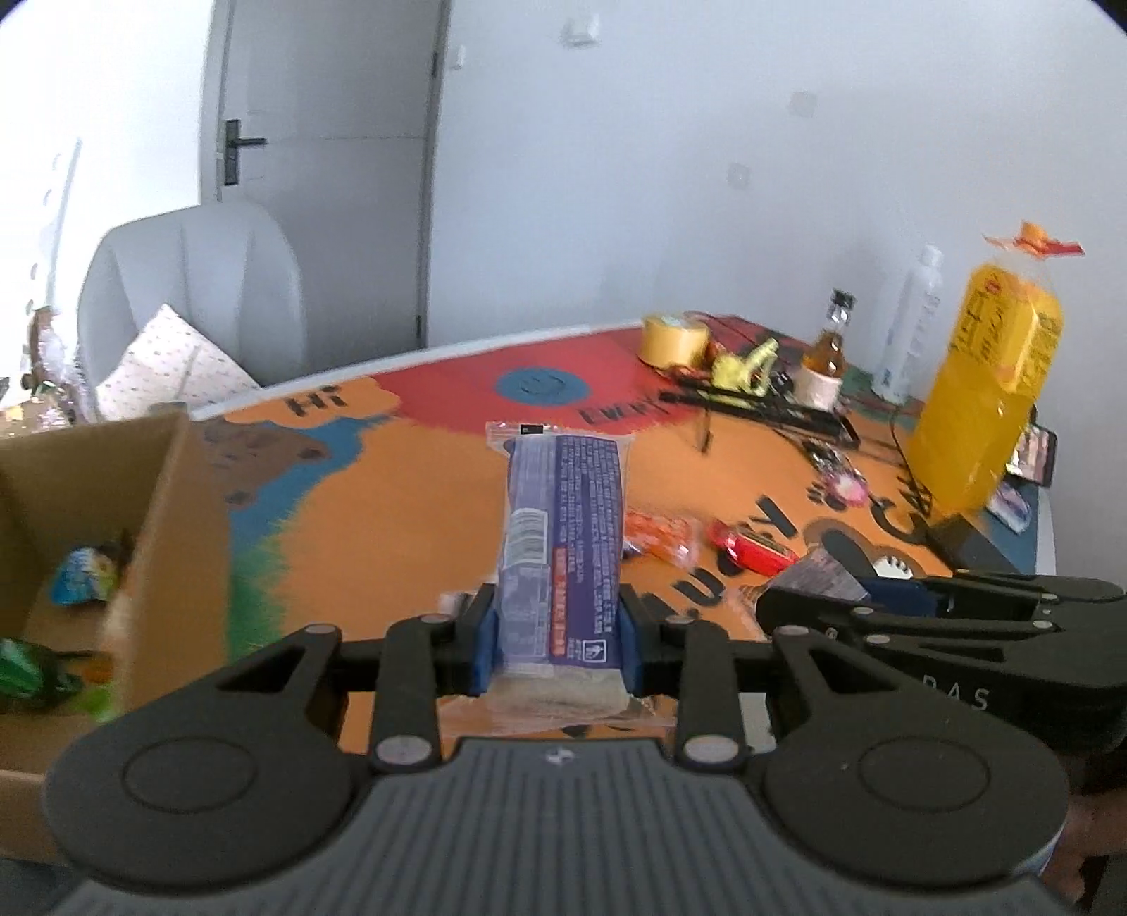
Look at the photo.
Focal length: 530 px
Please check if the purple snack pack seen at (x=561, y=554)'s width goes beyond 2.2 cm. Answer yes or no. yes
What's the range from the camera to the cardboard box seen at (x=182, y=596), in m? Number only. 0.164
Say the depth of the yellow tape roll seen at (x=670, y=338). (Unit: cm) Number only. 58.0
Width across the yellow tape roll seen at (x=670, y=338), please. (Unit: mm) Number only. 75
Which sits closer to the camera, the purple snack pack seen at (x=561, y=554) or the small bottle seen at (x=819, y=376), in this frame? purple snack pack
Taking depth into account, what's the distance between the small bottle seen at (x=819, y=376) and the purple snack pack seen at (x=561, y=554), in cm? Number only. 49.0
